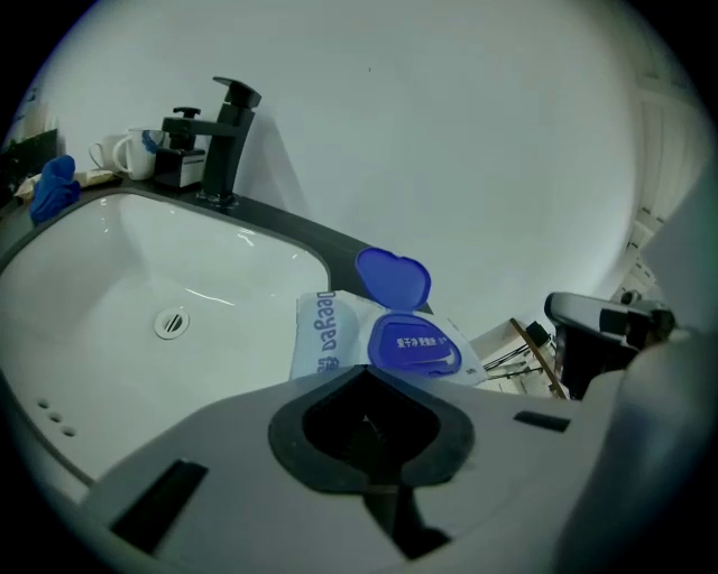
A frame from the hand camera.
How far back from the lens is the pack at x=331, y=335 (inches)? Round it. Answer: 5 inches
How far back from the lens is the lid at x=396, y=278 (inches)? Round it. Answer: 8 inches
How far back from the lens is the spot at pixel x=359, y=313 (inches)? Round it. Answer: 6 inches
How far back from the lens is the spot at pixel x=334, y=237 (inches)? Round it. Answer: 12 inches
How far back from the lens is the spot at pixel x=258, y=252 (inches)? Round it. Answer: 9 inches
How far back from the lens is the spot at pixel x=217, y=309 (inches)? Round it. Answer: 9 inches
